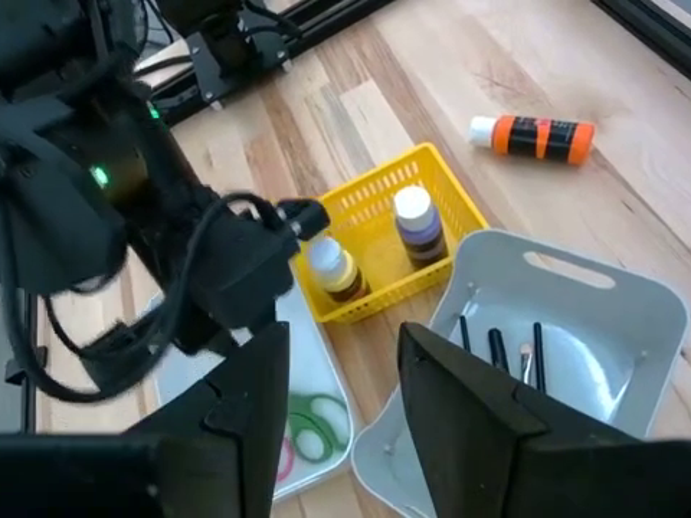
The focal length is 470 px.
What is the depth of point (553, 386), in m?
0.343
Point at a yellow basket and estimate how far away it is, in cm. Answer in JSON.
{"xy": [360, 202], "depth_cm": 43.9}
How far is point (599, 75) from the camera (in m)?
0.440
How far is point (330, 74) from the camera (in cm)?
57.6
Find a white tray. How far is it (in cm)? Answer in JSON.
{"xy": [315, 376], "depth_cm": 41.2}
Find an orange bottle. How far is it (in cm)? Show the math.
Position in the image: (546, 138)
Opposite edges: (529, 156), (533, 119)
Size in pixels = √((533 − 529)² + (156 − 119)²) = 37 px
Actual size ≈ 3.2 cm
Depth = focal length × actual size / size in pixels = 470 × 3.2 / 37 = 40.6 cm
